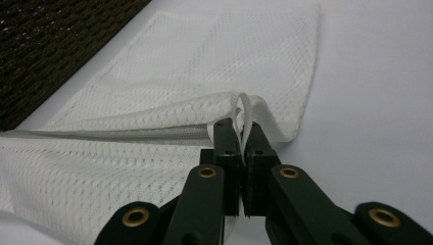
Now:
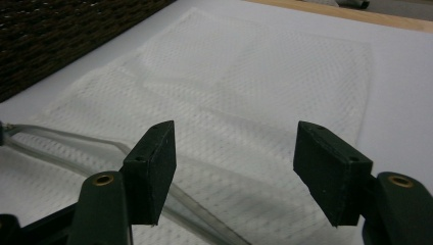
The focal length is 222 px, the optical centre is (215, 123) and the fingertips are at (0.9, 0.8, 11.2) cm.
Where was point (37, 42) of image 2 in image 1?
[29, 72]
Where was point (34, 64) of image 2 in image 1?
[31, 92]
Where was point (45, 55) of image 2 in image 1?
[39, 82]
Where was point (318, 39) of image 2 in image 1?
[270, 13]
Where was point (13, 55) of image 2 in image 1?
[13, 88]
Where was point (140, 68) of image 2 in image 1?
[113, 80]
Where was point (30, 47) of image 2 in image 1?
[24, 78]
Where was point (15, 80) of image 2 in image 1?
[20, 108]
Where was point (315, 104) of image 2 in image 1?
[266, 77]
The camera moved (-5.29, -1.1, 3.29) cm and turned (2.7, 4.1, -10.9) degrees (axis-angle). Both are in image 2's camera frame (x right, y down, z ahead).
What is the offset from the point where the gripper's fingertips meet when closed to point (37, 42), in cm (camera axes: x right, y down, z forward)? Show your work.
Same point in image 1: (29, 72)
Lens distortion: small
With the camera's turn undone = (29, 72) rotated by (-2.7, -4.1, 10.9) degrees = (16, 43)
Shift in x = 16 - 37 = -21 px
Pixels from centre = 16 - 215 = -199 px
Depth = (focal length * move right - pixels from centre * move ahead) / shift = (222 * (-5.29) - (-199) * 3.29) / (-21) = (-1174.38 - (-654.71)) / (-21) = -519.67 / (-21) = 24.7 cm
Right of the camera ≈ -20.1 cm
Down from the camera ≈ -9.1 cm
From the fingertips = (right, down, depth) - fingertips = (-20.1, -9.1, 24.7) - (0.9, 0.8, 11.2) = (-21.0, -9.9, 13.5) cm
Between the fingers? no
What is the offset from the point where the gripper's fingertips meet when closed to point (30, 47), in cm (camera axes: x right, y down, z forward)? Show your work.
Same point in image 1: (24, 78)
Lens distortion: small
With the camera's turn undone = (24, 78) rotated by (-2.7, -4.1, 10.9) degrees = (9, 48)
Shift in x = 9 - 30 = -21 px
Pixels from centre = 9 - 215 = -206 px
Depth = (focal length * move right - pixels from centre * move ahead) / shift = (222 * (-5.29) - (-206) * 3.29) / (-21) = (-1174.38 - (-677.74)) / (-21) = -496.64 / (-21) = 23.6 cm
Right of the camera ≈ -19.9 cm
Down from the camera ≈ -8.2 cm
From the fingertips = (right, down, depth) - fingertips = (-19.9, -8.2, 23.6) - (0.9, 0.8, 11.2) = (-20.8, -9.0, 12.4) cm
Between the fingers? no
